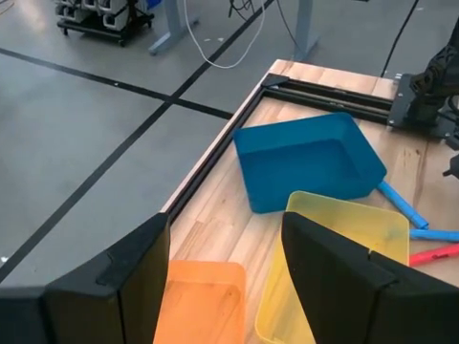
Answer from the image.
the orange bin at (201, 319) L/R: left
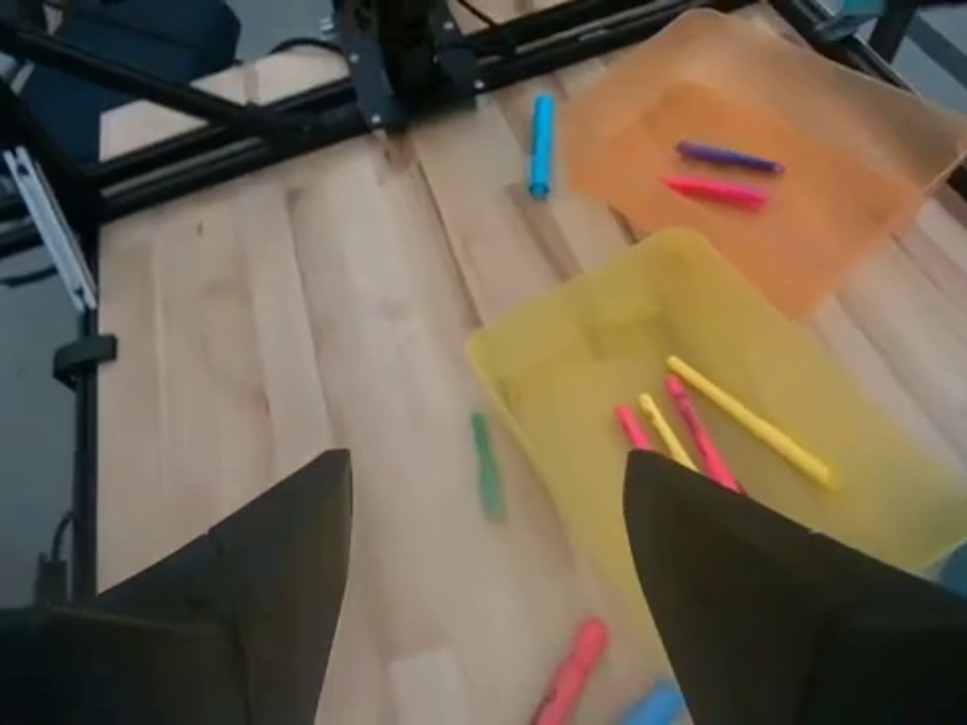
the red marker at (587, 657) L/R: right
